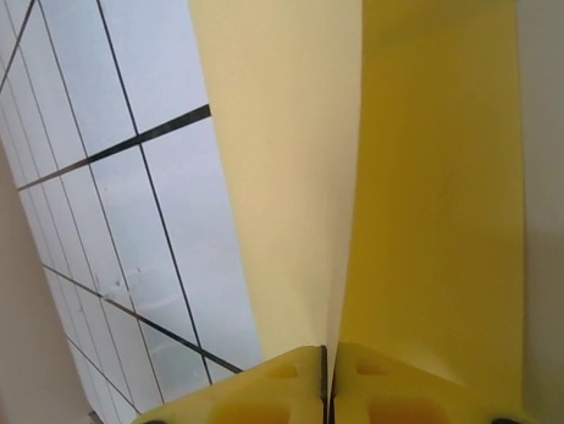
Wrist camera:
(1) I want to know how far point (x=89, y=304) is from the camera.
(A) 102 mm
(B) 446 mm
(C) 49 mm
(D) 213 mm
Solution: (B)
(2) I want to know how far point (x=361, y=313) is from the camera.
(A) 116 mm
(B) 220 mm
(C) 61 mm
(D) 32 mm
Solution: (A)
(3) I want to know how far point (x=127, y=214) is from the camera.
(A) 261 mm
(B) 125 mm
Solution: (A)
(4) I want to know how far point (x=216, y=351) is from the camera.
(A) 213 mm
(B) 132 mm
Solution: (A)
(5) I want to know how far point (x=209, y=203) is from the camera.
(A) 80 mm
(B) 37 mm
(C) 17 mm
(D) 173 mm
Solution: (D)
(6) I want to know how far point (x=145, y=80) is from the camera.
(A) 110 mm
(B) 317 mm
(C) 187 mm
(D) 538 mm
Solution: (C)
